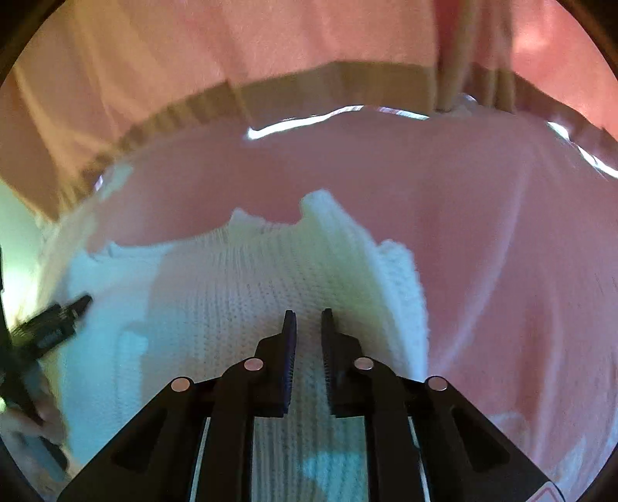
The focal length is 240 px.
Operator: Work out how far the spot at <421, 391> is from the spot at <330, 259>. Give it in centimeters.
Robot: about 9.1 cm
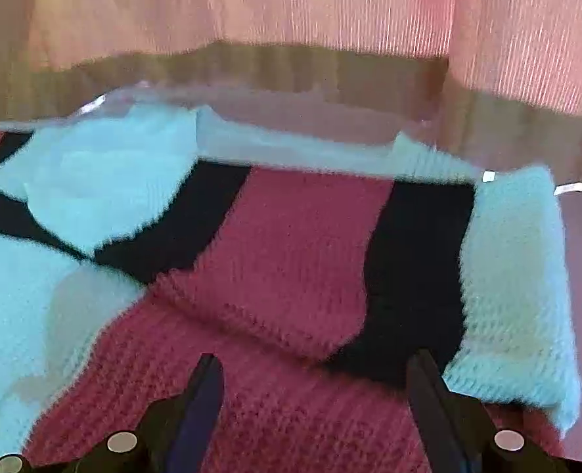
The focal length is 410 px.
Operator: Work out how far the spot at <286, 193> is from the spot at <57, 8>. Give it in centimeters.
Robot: about 36.4 cm
